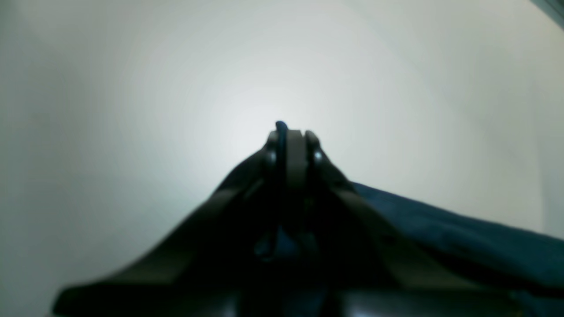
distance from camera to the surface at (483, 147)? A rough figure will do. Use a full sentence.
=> The camera is separated from the surface at (483, 147) by 23 centimeters.
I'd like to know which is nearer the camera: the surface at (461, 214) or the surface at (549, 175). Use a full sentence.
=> Weighing the surface at (461, 214) against the surface at (549, 175) for camera distance, the nearer is the surface at (461, 214).
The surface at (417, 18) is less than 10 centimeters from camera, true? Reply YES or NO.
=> NO.
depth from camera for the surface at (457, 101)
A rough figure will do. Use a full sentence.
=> In camera coordinates, the surface at (457, 101) has a depth of 25 centimeters.
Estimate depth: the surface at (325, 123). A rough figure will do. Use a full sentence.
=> The camera sees the surface at (325, 123) at a depth of 21 centimeters.
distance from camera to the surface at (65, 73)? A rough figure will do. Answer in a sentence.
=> The camera's distance to the surface at (65, 73) comes out to 19 centimeters.
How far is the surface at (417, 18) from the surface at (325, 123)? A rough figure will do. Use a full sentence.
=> The surface at (417, 18) and the surface at (325, 123) sit about 19 centimeters from each other.
